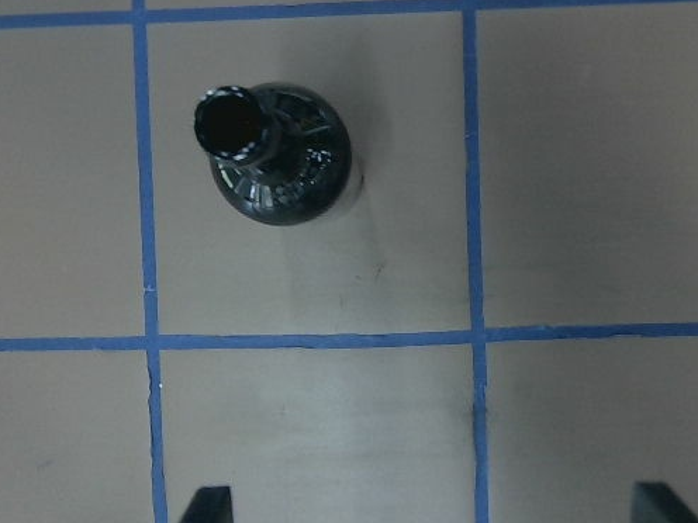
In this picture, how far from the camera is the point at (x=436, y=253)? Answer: 0.472 meters
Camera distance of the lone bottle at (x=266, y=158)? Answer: 0.243 meters
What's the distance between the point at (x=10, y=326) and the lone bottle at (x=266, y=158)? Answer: 0.348 meters
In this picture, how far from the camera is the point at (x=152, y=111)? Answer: 0.482 meters
